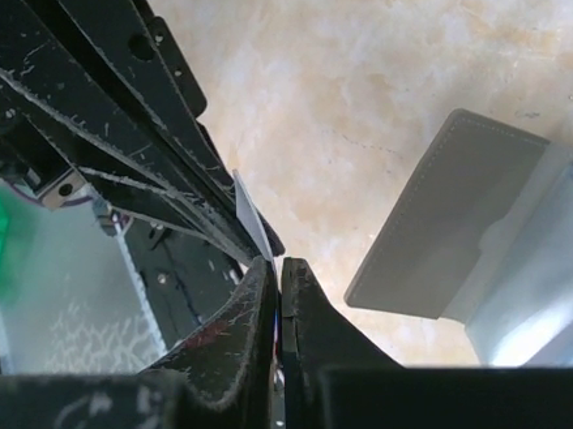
Prompt: What's farther from the viewpoint: pixel (x=541, y=215) or pixel (x=308, y=118)?
Response: pixel (x=308, y=118)

Prompt: Which object lies further away from the lens, pixel (x=111, y=46) or pixel (x=521, y=43)?
Response: pixel (x=521, y=43)

Prompt: Please report the distance between the lens and pixel (x=29, y=154).
Response: ~21.4 centimetres

Prompt: Which is nearer in depth, pixel (x=531, y=181) or pixel (x=347, y=313)?
Response: pixel (x=531, y=181)

Prompt: What distance separates pixel (x=541, y=215) from pixel (x=29, y=154)?
Response: ~22.2 centimetres

Prompt: Measure how far pixel (x=347, y=313) and pixel (x=111, y=46) are from each other.
Response: ~23.6 centimetres

Prompt: dist pixel (x=531, y=181) to pixel (x=308, y=118)?
Response: ~16.8 centimetres

